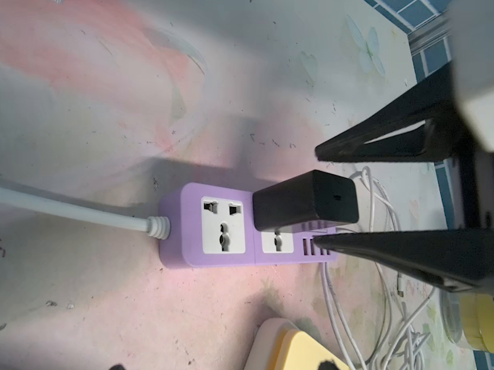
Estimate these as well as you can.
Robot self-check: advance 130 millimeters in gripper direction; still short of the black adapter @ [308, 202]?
No
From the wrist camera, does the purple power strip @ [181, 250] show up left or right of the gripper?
left
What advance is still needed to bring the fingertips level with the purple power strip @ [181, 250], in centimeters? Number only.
6.5
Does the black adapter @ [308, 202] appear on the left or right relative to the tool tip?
right
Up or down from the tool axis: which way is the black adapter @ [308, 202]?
up
